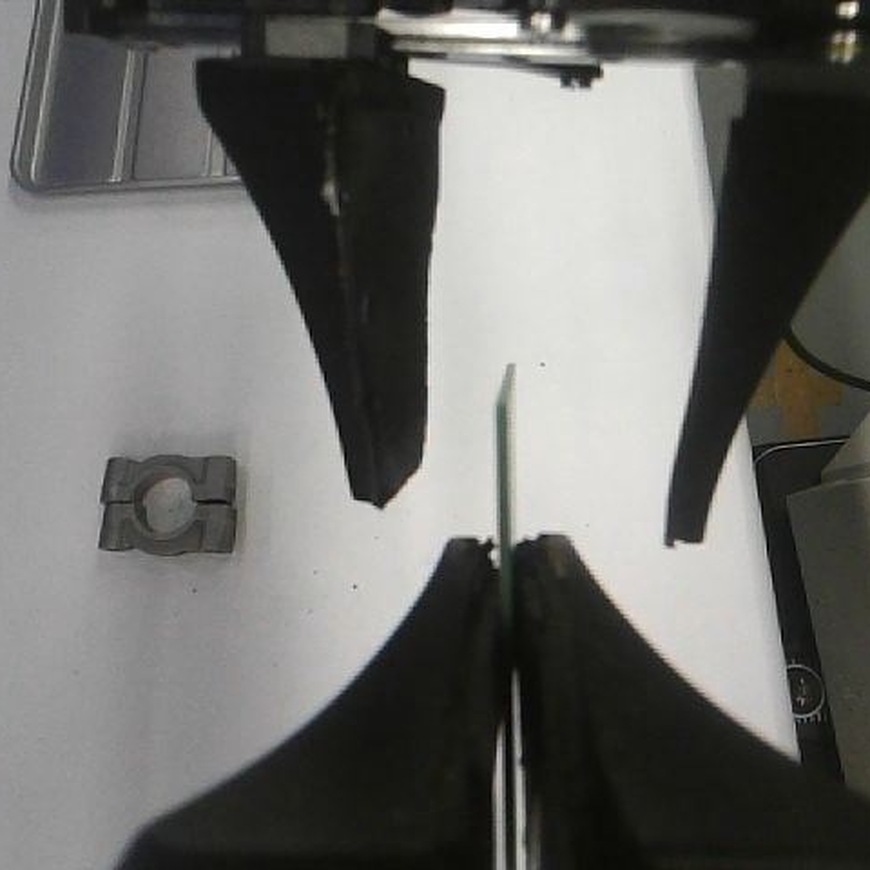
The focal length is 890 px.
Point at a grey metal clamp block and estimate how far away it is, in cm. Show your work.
Position in the image: (209, 475)
Edge pixels: (104, 505), (232, 505)
Apparent size = 232 − 104 = 128 px
Actual size ≈ 5.1 cm
Distance from the camera = focal length × actual size ÷ apparent size = 890 × 5.1 ÷ 128 = 35.5 cm
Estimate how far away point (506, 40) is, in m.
0.125
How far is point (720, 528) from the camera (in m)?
0.357
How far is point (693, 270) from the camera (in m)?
0.395
